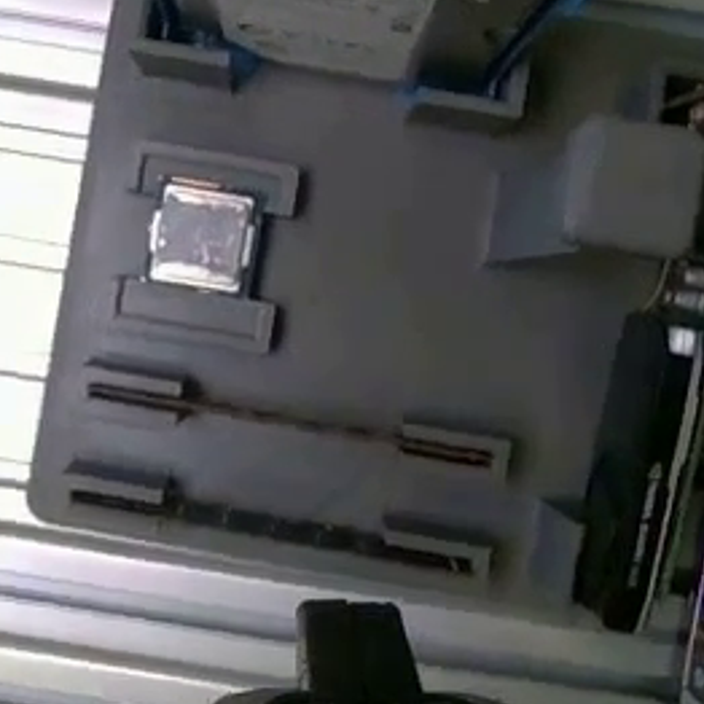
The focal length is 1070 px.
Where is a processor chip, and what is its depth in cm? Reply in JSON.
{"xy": [205, 227], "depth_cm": 35.4}
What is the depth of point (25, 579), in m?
0.376
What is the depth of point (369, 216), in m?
0.365
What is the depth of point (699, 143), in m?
0.230
